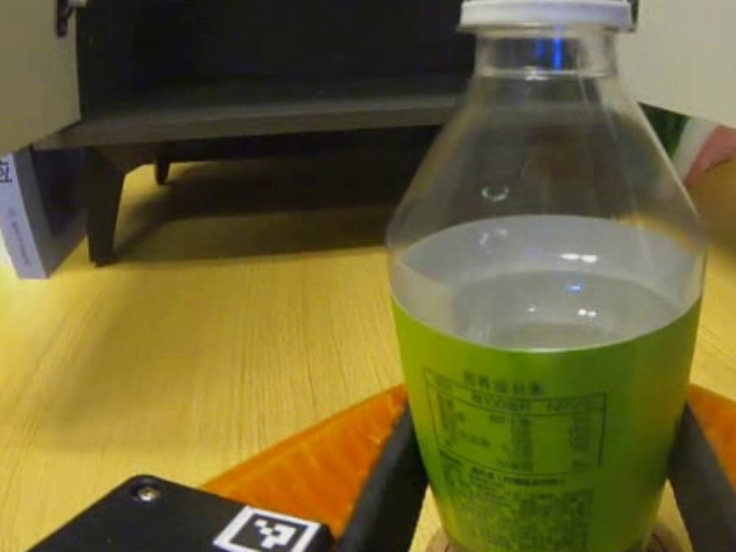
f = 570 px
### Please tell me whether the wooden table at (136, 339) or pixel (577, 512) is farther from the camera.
The wooden table at (136, 339)

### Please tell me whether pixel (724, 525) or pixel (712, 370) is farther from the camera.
Pixel (712, 370)

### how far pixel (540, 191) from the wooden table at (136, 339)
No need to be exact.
33 centimeters

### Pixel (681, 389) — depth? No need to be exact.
10 centimeters

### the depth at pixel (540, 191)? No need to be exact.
9 centimeters

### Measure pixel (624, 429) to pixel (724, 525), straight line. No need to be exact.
3 centimeters

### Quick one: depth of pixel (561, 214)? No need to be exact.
9 centimeters

